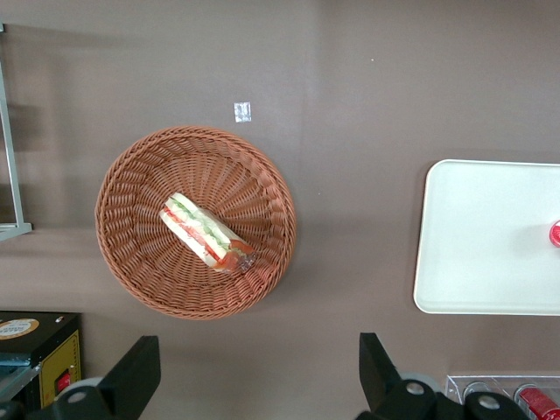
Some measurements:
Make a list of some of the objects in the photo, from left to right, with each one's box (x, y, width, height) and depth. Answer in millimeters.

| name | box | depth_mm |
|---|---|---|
| gray metal frame | [0, 63, 32, 178] | 516 |
| black yellow box | [0, 312, 82, 99] | 471 |
| brown wicker basket | [95, 126, 201, 193] | 531 |
| wrapped sandwich | [159, 192, 96, 80] | 442 |
| small silver sticker | [234, 102, 17, 20] | 530 |
| white tray | [414, 160, 146, 155] | 575 |
| clear plastic container | [444, 375, 116, 29] | 604 |

